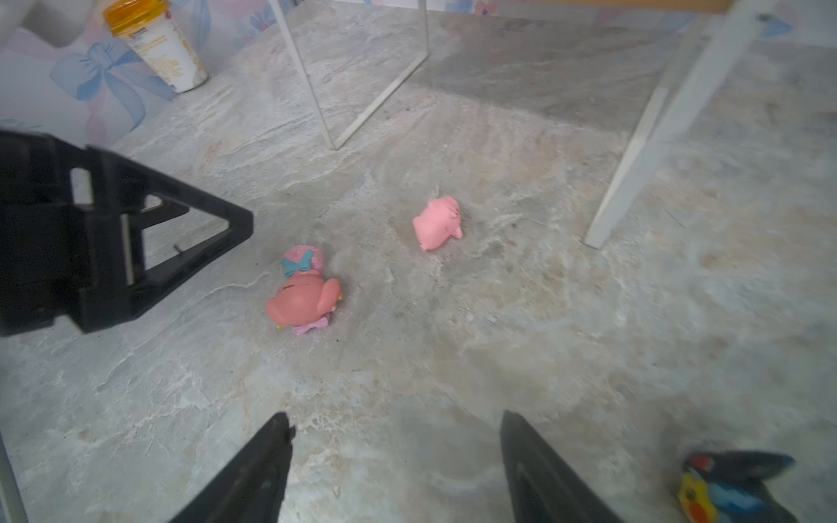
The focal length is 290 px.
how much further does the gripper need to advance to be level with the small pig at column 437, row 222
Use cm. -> 16.5 cm more.
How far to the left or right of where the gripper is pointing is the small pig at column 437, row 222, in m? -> Should be 0.028 m right.
